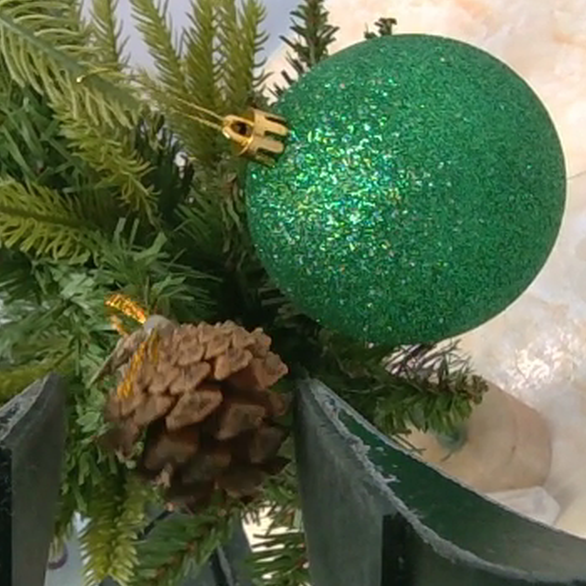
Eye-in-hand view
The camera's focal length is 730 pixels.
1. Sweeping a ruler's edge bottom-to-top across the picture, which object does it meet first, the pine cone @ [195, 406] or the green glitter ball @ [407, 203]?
the pine cone
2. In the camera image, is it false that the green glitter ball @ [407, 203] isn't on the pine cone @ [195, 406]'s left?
no
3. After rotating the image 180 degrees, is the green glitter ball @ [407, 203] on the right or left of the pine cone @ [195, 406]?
left
